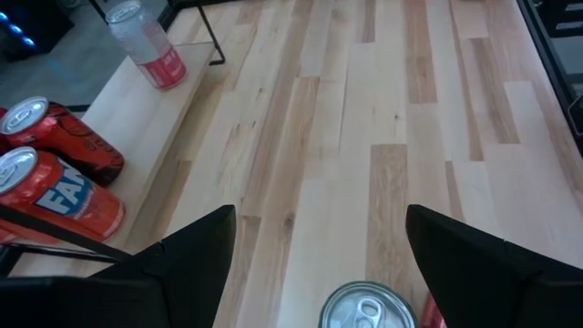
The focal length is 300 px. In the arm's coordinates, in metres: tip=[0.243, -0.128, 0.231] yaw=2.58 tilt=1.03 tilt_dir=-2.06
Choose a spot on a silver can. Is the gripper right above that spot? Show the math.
Silver can: at (363, 305)
Where the gripper would land: (331, 300)
Offset right in the image ≈ 0.019 m
Offset up in the image ≈ -0.006 m
Image right, in the arm's axes = (cos(yaw), sin(yaw)) = (cos(2.58), sin(2.58)) = (-0.846, 0.533)
Image up, in the arm's axes = (-sin(yaw), cos(yaw)) = (-0.533, -0.846)
Move = offset right × image right + offset up × image up = 0.019 × (-0.846, 0.533) + (-0.006) × (-0.533, -0.846) = (-0.013, 0.015) m
Goal = tip + move = (0.243, -0.128) + (-0.013, 0.015) = (0.230, -0.113) m
Length of the move = √((-0.013)² + 0.015²) = 0.01985 m
Lined up (within 0.02 m)? 0.01985 < 0.02, so yes
